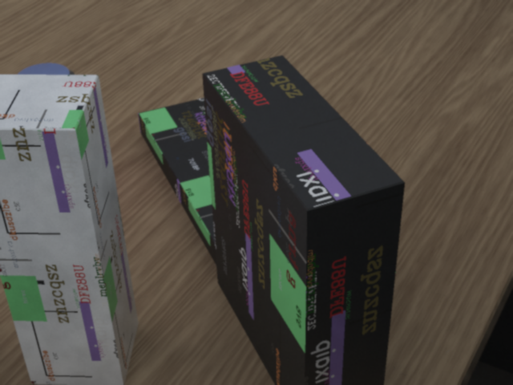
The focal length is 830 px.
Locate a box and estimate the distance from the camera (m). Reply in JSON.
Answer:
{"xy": [300, 226], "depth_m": 0.459}

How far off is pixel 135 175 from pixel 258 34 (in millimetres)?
320

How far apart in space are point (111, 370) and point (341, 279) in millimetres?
200

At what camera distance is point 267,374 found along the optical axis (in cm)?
60.7

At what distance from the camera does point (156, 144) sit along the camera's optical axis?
31.74 inches

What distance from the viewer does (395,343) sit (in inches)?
24.74

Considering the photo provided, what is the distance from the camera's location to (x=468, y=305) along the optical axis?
65.8 centimetres

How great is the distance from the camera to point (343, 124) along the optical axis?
0.51 m

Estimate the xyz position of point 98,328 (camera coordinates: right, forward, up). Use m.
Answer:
(-0.108, 0.565, -0.093)

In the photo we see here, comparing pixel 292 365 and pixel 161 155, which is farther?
pixel 161 155

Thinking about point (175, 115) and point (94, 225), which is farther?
point (175, 115)

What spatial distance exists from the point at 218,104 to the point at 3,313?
263 millimetres

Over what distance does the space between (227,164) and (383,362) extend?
0.17 metres

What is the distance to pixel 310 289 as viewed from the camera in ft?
1.58

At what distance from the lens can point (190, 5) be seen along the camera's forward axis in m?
1.12

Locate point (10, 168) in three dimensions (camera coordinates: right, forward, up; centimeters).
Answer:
(-14.5, 48.6, 1.4)

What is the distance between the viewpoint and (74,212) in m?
0.50

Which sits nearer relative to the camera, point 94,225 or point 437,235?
point 94,225
